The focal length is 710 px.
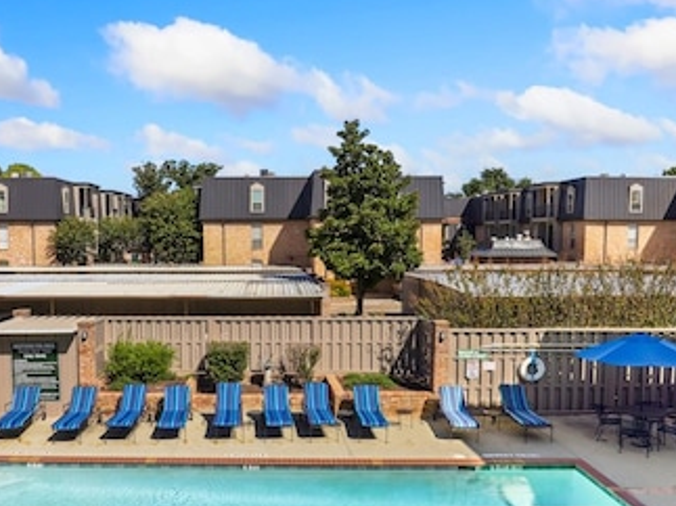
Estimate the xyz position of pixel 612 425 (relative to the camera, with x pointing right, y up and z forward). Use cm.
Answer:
(548, -352, 1500)

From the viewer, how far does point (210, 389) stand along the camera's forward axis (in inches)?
631

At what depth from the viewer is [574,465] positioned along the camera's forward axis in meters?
12.5

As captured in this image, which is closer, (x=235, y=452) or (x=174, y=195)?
(x=235, y=452)

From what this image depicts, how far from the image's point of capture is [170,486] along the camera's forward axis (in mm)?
11108

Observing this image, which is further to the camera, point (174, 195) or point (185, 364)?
point (174, 195)

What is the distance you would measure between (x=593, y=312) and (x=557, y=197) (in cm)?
3752

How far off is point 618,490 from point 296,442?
17.7 ft

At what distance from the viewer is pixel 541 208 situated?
56390 mm

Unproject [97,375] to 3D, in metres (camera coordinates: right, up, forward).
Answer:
(-5.38, -2.73, 15.27)

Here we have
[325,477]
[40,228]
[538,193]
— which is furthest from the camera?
[538,193]

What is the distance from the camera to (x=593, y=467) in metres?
12.3

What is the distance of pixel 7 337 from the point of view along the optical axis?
1442cm

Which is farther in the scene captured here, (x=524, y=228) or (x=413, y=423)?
(x=524, y=228)

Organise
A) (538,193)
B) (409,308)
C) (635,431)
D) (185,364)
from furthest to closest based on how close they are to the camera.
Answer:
(538,193), (409,308), (185,364), (635,431)

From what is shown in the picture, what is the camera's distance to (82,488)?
10.9 m

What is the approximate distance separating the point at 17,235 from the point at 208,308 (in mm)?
27648

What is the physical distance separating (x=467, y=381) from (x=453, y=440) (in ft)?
8.55

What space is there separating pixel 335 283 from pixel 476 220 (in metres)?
33.6

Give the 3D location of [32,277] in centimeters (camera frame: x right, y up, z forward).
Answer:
(-1086, -85, 2419)

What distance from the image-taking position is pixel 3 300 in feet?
62.0

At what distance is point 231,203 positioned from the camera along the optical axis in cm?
4370

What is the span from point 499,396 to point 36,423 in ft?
32.6
